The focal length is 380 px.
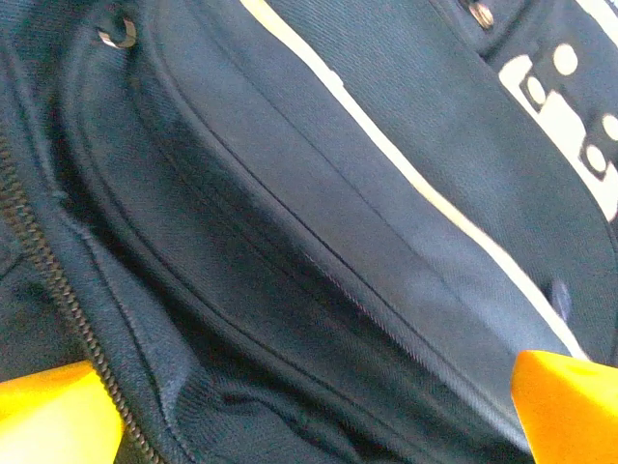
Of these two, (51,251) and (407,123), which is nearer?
(51,251)

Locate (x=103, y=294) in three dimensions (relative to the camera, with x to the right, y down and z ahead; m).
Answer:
(-0.048, 0.015, 0.089)

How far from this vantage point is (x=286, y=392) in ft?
0.382

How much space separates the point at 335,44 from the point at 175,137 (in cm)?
8.1

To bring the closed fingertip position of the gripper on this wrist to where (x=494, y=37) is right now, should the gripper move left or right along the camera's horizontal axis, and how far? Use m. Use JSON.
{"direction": "right", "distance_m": 0.102}

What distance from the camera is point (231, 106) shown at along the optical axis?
11.0 centimetres

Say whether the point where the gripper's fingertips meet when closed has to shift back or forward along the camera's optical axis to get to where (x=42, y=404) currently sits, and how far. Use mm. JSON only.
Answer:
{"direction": "back", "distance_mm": 25}

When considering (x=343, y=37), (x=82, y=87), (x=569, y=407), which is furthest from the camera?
(x=343, y=37)

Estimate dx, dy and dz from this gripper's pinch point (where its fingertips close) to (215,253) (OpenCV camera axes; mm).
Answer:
(-28, -28, 16)

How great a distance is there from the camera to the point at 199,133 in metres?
0.100

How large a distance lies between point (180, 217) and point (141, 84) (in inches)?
1.47

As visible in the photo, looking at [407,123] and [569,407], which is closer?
[569,407]

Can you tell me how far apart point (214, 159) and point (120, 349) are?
0.052 m

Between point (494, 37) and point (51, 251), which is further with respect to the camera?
point (494, 37)

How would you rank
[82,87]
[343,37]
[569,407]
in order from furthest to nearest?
[343,37]
[82,87]
[569,407]

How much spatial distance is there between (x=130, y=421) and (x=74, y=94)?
0.082 m

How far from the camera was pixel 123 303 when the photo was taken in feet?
0.298

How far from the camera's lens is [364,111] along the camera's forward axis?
0.485 ft

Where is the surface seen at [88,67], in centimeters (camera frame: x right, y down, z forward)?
(-5.9, -4.5, 10.1)

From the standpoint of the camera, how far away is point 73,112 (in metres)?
0.097

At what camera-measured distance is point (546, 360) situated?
81mm

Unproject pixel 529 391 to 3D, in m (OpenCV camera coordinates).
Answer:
(0.051, 0.036, 0.085)

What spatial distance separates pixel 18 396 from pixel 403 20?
0.617 ft

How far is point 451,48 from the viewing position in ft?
0.594

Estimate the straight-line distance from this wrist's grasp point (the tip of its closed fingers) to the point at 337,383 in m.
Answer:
0.031

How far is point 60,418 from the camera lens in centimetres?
6.9
